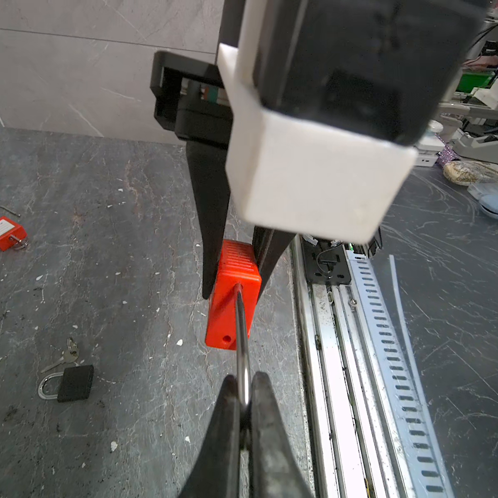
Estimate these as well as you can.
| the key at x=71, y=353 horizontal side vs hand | left |
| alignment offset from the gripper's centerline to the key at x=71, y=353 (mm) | left by 204 and down by 176 |
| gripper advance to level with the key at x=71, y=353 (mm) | 177 |
